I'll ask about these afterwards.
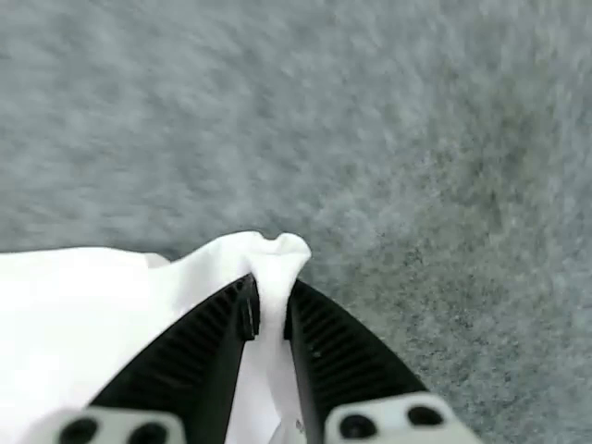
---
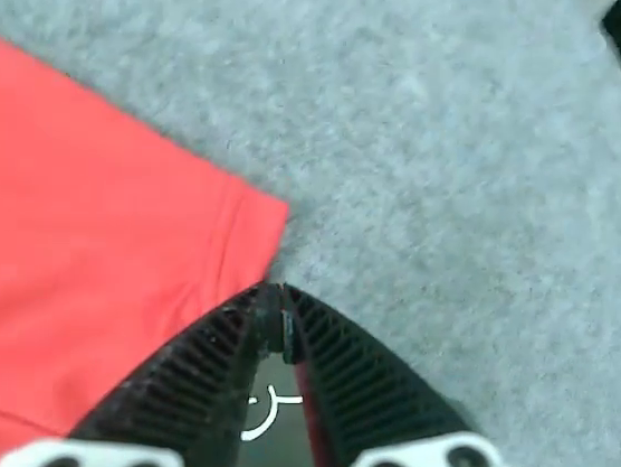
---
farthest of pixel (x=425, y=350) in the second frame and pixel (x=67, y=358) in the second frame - pixel (x=425, y=350) in the second frame
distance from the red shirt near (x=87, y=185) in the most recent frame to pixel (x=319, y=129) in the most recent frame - 10 cm
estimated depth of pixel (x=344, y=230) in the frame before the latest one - 14 cm
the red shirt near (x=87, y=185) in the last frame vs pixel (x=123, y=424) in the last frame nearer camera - pixel (x=123, y=424) in the last frame
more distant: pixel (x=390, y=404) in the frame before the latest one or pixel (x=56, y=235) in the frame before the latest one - pixel (x=56, y=235) in the frame before the latest one
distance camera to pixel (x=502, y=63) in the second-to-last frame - 13 cm
